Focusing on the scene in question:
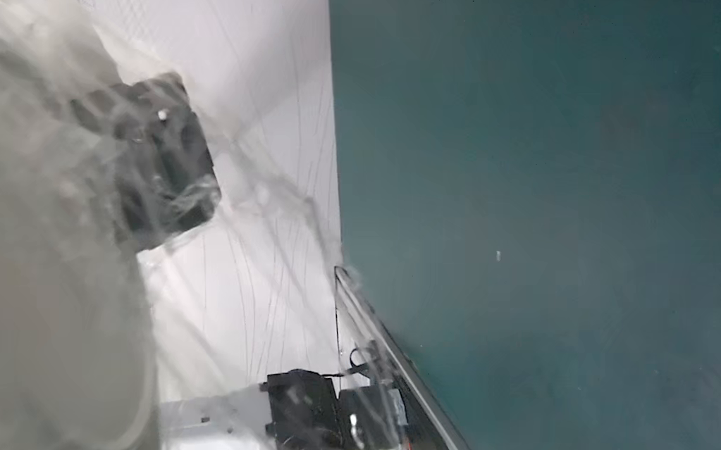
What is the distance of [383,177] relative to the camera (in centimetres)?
48.6

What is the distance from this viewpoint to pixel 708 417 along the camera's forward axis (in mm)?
208

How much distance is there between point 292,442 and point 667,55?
0.38 meters

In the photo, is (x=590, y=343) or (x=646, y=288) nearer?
(x=646, y=288)

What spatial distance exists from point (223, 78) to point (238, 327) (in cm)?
34.0

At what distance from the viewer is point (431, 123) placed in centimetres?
38.1

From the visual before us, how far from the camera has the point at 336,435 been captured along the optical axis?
46.6cm

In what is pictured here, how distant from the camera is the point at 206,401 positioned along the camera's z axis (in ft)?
1.46

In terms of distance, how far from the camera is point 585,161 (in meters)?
0.25

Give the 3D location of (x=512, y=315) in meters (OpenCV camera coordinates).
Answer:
(0.084, 0.050, 0.312)

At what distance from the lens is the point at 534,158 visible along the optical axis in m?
0.28

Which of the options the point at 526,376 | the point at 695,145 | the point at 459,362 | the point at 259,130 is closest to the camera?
the point at 695,145

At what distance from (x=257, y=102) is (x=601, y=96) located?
1.614 feet

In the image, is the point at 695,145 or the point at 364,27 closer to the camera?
the point at 695,145

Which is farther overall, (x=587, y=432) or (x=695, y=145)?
(x=587, y=432)

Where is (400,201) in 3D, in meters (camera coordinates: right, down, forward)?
(0.031, -0.020, 0.450)

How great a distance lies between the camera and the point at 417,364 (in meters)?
0.46

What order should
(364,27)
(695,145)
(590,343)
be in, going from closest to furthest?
(695,145), (590,343), (364,27)

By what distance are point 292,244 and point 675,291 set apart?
522 mm

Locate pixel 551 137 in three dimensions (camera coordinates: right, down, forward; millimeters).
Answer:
(89, -40, 266)

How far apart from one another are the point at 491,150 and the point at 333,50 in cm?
35.4

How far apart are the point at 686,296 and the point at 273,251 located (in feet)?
1.74

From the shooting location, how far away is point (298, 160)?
2.224ft
